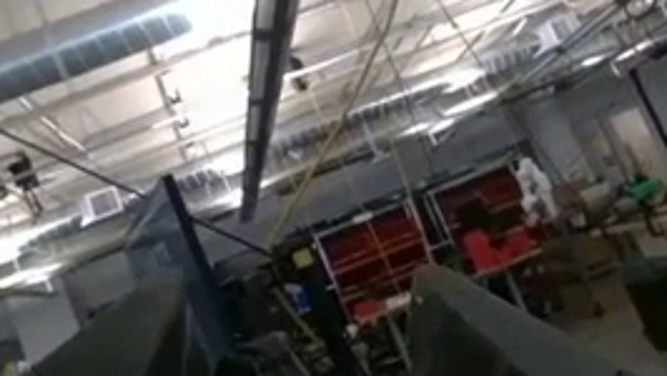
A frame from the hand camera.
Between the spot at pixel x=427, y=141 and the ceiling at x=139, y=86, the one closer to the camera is the ceiling at x=139, y=86.
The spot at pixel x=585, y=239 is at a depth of 5.6 m.
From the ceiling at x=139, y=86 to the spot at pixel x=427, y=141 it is 2.0 m.
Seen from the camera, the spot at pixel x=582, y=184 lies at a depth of 5.5 m.
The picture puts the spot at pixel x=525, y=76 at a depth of 5.6 m.
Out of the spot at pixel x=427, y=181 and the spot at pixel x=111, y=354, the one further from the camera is the spot at pixel x=427, y=181.
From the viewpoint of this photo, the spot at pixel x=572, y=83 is 5.7 m away.
